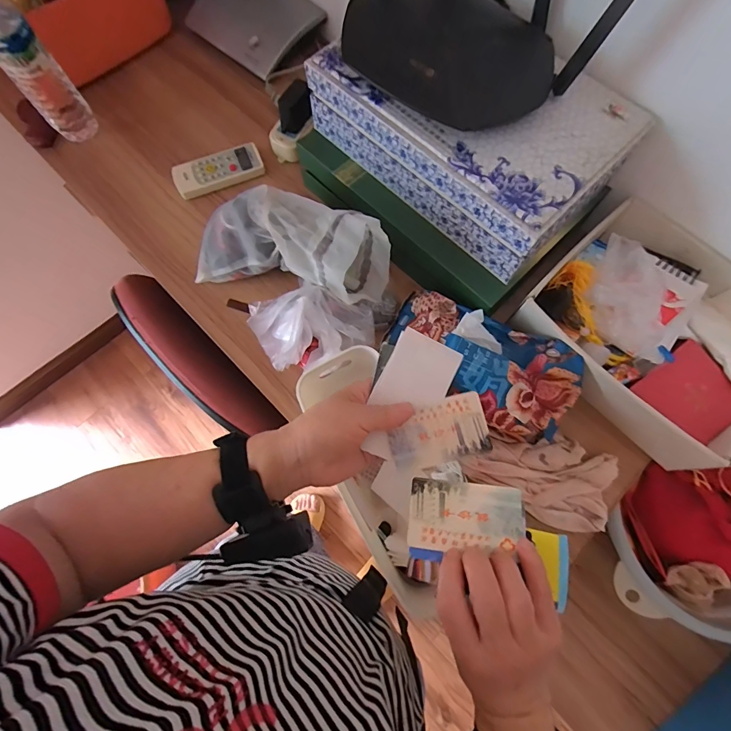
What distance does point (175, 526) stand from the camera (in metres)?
0.285

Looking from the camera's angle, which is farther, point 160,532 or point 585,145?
point 585,145

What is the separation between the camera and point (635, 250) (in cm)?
45.3

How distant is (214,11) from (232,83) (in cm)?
13.9

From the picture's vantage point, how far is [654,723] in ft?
1.863

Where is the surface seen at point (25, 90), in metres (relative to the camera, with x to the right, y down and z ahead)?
(-0.489, -0.394, 0.565)

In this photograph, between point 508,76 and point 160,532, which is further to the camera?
point 508,76

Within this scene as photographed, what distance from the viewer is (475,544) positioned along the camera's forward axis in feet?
0.976

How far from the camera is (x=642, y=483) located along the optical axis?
0.604 metres

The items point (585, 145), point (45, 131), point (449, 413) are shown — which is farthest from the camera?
point (45, 131)

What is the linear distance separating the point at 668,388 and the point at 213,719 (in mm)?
512

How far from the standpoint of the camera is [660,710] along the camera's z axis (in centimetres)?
57.2

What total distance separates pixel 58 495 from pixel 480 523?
31.7 cm

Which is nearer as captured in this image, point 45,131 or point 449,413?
point 449,413

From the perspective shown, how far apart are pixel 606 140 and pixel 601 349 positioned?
21.9 centimetres

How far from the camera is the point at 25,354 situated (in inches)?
46.98

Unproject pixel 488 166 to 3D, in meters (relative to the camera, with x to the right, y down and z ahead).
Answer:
(0.126, -0.205, 0.405)

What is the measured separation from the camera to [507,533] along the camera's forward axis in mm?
298

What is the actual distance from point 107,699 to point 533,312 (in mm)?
474

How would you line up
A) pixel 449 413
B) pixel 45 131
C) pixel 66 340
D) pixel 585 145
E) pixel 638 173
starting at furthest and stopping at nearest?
pixel 66 340
pixel 45 131
pixel 638 173
pixel 585 145
pixel 449 413

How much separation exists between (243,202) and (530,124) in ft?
1.112

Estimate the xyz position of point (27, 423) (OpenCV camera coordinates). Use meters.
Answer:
(-1.098, 0.189, 1.277)

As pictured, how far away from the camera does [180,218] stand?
596mm
